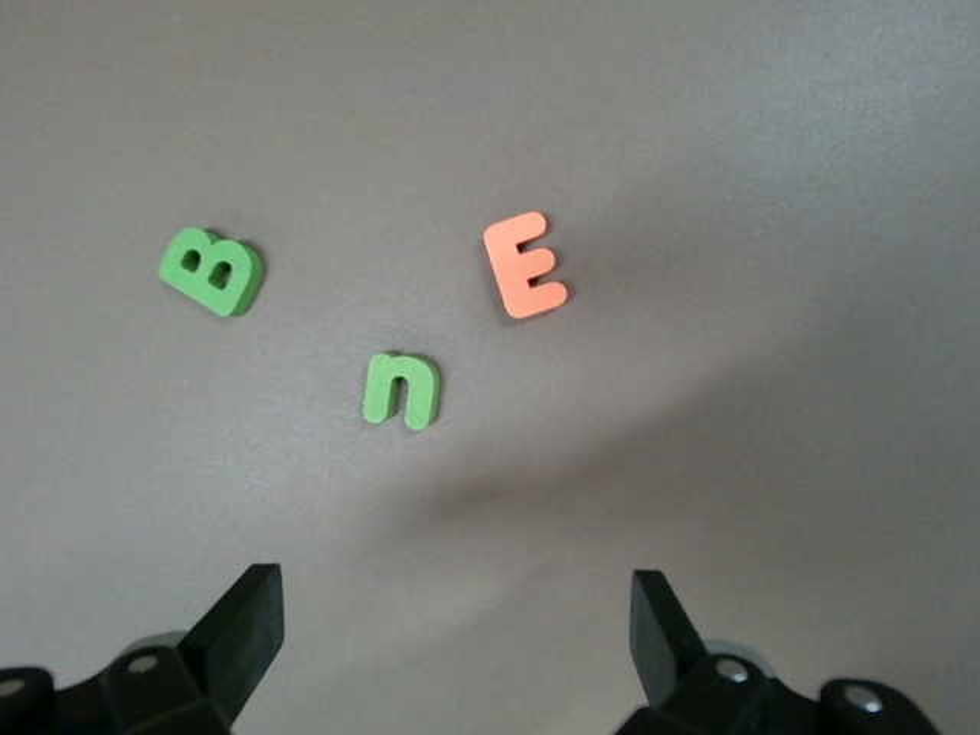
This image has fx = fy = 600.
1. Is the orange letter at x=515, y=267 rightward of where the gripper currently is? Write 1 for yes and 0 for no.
1
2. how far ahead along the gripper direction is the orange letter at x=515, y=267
1.4 inches
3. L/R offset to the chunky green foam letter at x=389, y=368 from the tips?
1.0 inches to the left
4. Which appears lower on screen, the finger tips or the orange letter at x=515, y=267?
the finger tips
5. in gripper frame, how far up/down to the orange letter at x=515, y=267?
3.7 inches up
